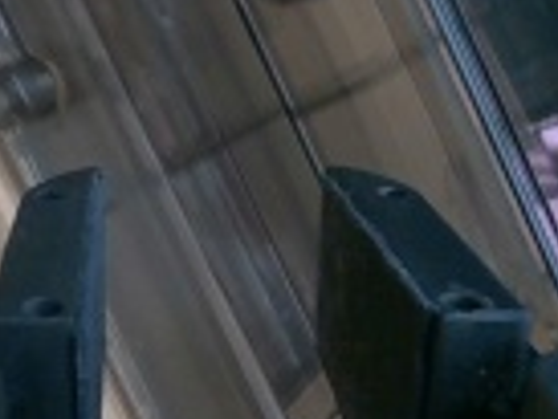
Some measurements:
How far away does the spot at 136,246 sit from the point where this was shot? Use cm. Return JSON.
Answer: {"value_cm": 19.3}
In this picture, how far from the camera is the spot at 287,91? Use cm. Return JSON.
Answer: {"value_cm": 16.9}
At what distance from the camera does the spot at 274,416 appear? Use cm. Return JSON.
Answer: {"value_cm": 19.2}
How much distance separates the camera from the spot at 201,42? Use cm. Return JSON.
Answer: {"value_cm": 17.3}
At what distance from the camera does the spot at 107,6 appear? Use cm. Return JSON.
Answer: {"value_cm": 17.8}
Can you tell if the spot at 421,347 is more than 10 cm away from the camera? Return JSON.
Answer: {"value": false}
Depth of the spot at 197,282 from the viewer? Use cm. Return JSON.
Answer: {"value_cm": 18.9}
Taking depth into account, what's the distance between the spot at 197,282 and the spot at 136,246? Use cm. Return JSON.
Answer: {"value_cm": 1.6}
